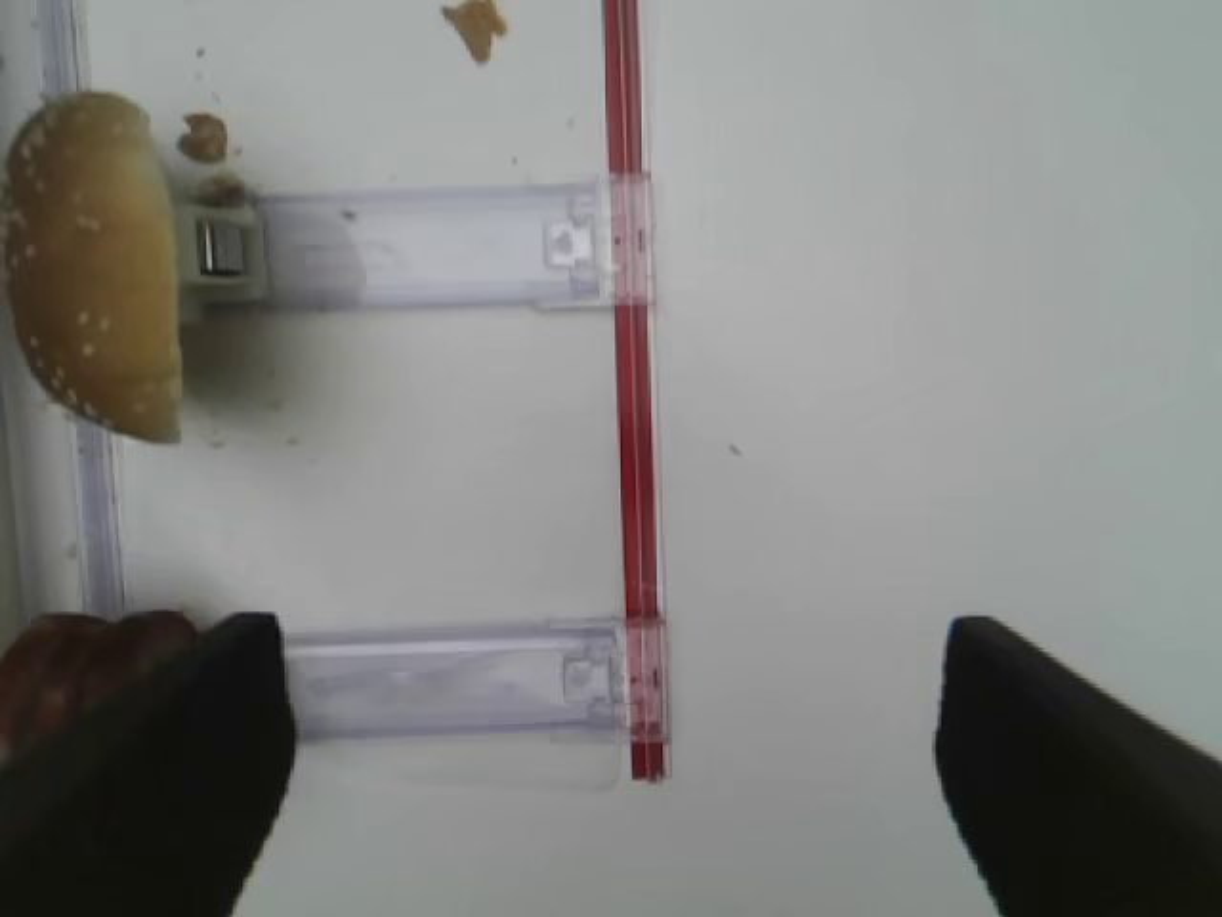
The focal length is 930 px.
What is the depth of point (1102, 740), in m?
0.09
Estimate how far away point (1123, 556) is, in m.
0.28
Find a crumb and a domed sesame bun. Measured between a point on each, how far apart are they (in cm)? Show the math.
Crumb: pixel (205, 142), depth ≈ 27.5 cm
Domed sesame bun: pixel (86, 209), depth ≈ 19.6 cm
Difference across the image ≈ 4.0 cm
Depth difference = 27.5 − 19.6 = 7.9 cm
Total distance = √(difference across the image² + depth difference²) = √(4.0² + 7.9²) = 8.9 cm
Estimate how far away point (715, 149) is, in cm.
27.4
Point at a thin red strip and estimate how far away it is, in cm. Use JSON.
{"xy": [625, 123], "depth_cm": 27.3}
